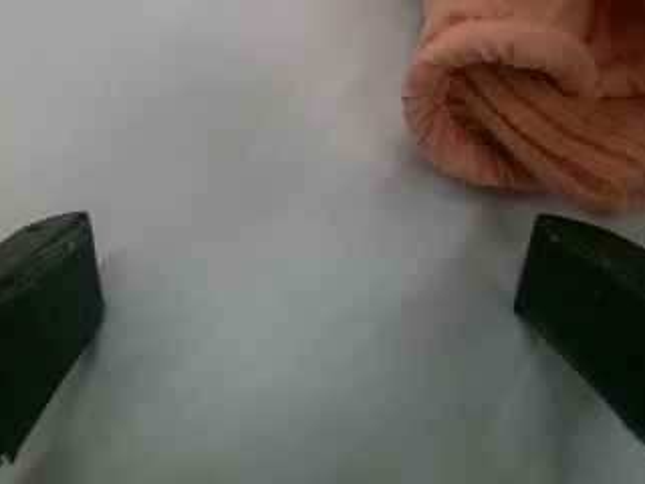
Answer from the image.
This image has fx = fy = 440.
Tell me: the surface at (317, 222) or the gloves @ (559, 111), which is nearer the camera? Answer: gloves @ (559, 111)
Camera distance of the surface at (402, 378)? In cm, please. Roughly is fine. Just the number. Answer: 9
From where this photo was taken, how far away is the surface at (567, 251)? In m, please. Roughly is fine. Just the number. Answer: 0.08
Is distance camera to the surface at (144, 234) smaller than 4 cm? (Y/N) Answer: N
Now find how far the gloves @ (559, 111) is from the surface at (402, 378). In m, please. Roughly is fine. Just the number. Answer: 0.06
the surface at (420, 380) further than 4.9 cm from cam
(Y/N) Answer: Y
